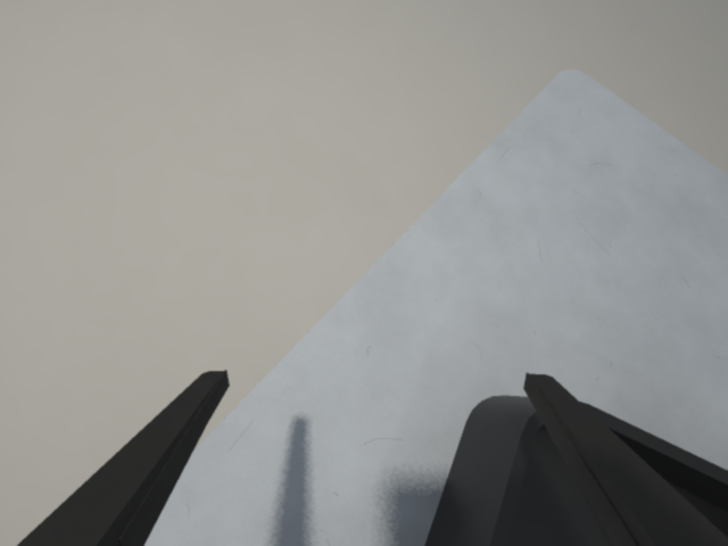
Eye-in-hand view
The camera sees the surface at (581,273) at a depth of 22 centimetres.
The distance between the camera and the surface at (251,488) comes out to 17 centimetres.
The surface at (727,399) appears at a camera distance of 21 centimetres.
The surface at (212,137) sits 22 centimetres from the camera.
